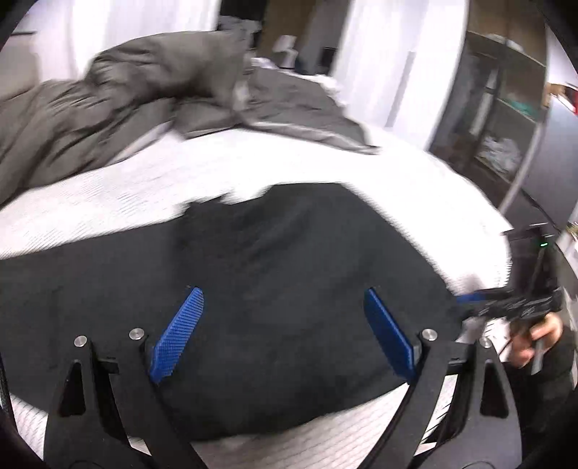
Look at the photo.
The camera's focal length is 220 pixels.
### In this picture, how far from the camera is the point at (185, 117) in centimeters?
50.1 cm.

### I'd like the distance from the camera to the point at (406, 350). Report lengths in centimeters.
6.2 cm.

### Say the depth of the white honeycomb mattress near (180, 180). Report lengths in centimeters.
35.8 cm.

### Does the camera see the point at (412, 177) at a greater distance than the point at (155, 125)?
Yes.

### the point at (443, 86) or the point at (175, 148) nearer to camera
The point at (175, 148).

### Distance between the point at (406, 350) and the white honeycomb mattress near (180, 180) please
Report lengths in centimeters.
39.3 cm.

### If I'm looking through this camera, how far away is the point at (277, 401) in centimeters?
14.2 cm.

